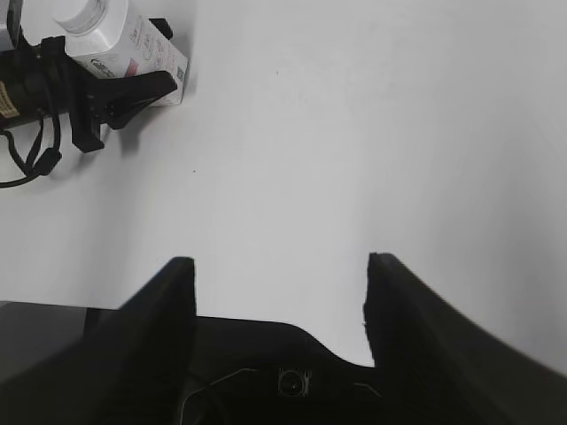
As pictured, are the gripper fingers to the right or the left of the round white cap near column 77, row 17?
right
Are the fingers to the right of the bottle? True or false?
true
